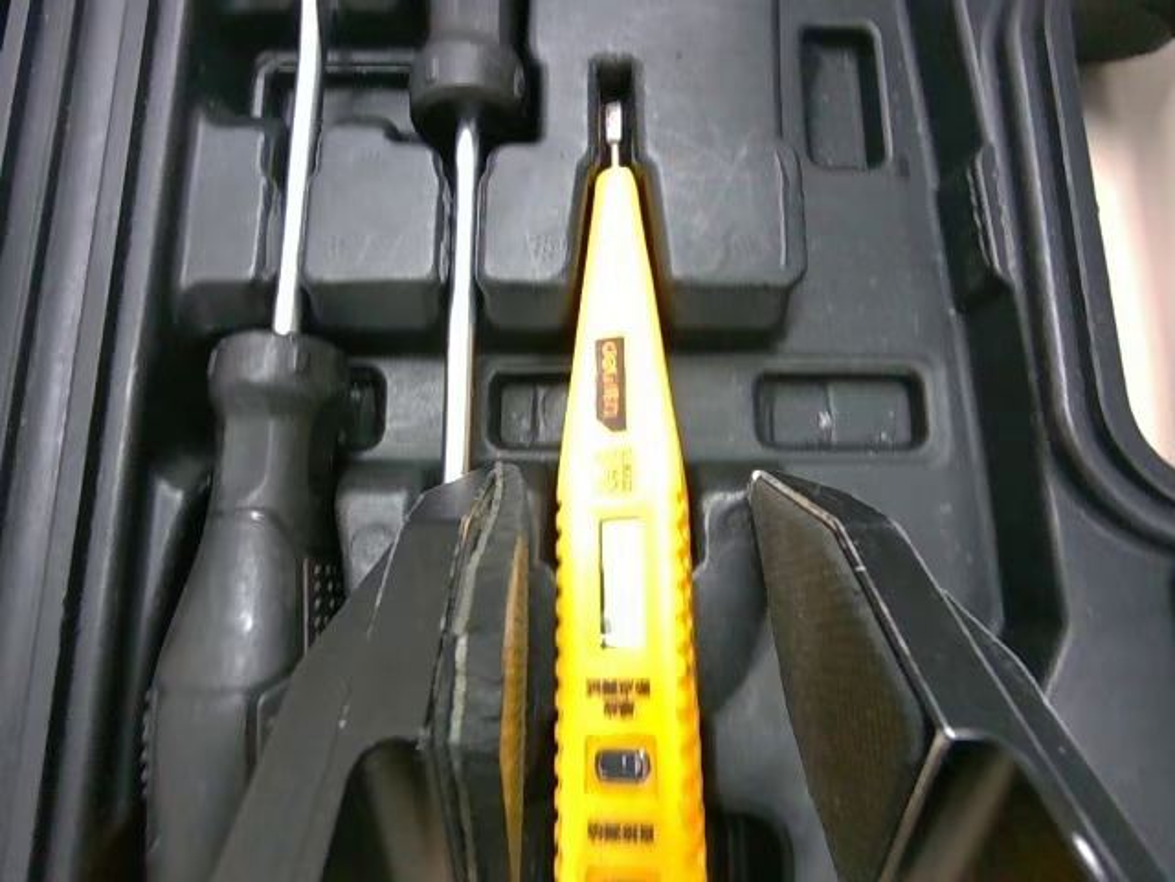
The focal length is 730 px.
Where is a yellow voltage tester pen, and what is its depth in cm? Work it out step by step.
Position in the image: (617, 370)
Edge pixels: (559, 492), (685, 492)
Apparent size = 685 - 559 = 126 px
Real size ≈ 1.7 cm
Distance = focal length * real size / apparent size = 730 * 1.7 / 126 = 9.8 cm
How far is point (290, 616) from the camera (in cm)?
8.9
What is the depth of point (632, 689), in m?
0.09
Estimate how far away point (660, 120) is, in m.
0.11
